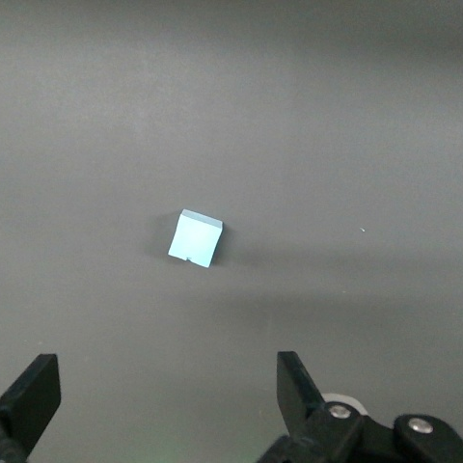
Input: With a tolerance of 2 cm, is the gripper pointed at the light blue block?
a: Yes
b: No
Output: b
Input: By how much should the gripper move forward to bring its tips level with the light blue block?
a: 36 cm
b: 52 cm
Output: a
